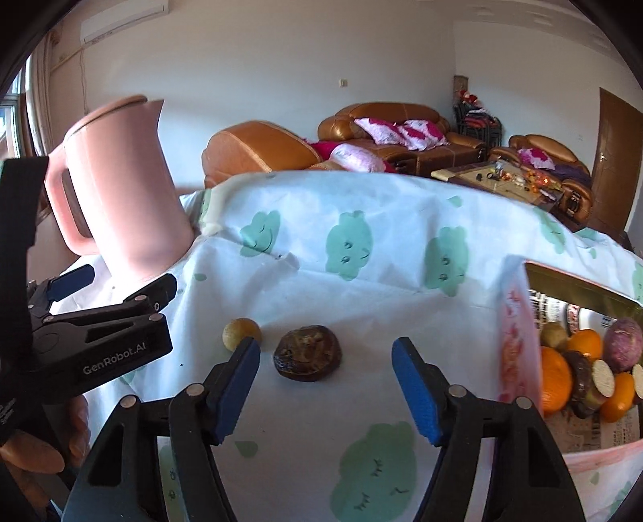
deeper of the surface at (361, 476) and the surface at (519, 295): surface at (519, 295)
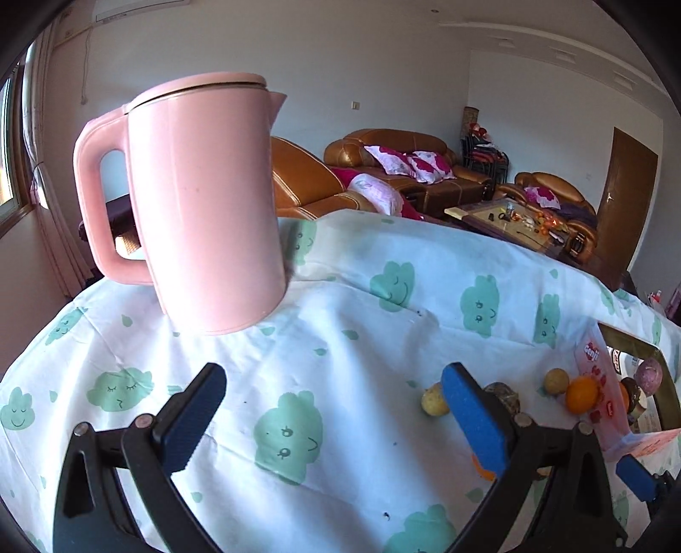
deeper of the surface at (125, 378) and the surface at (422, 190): surface at (422, 190)
